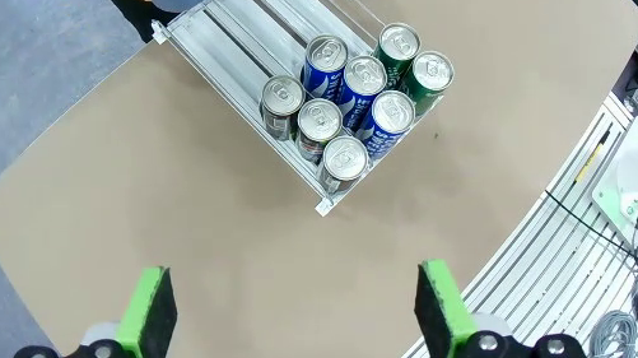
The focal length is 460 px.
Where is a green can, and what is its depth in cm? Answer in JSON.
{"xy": [431, 74], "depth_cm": 53.3}
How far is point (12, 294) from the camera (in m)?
1.364
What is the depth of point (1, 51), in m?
1.644
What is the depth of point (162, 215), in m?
0.614
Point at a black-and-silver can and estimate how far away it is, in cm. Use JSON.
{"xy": [284, 94], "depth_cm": 53.9}
